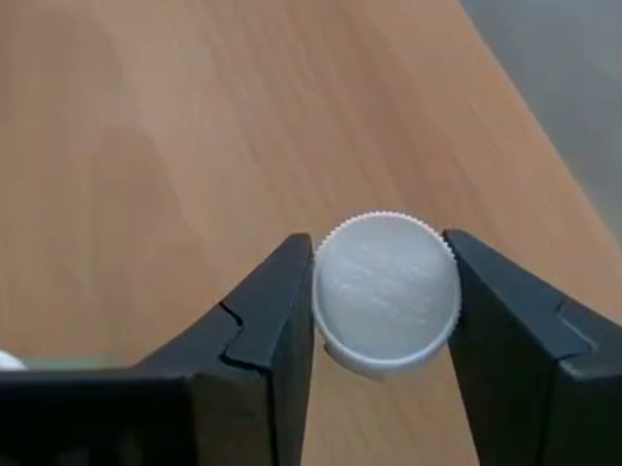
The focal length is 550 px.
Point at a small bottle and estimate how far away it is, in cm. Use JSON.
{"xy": [385, 288], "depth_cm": 9.2}
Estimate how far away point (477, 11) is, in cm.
131.9
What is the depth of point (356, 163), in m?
0.172
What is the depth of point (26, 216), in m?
0.158
